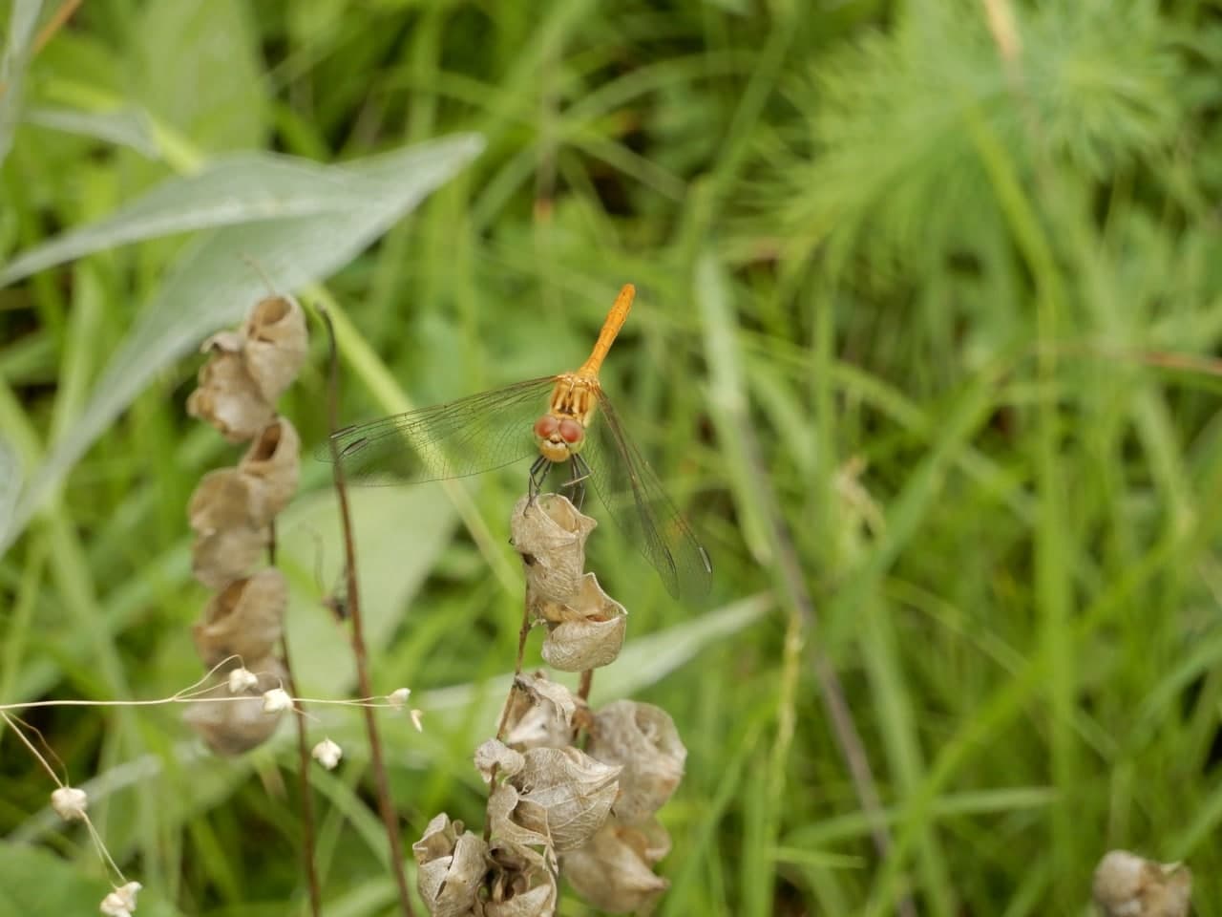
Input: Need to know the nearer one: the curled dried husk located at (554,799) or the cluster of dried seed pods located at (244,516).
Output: the curled dried husk
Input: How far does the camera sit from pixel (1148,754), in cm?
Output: 35 cm
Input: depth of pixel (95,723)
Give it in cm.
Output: 36 cm
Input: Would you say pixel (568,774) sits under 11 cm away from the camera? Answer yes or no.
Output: no
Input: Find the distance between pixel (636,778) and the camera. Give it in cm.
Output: 22 cm
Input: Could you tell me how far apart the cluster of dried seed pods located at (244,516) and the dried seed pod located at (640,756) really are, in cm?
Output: 6 cm
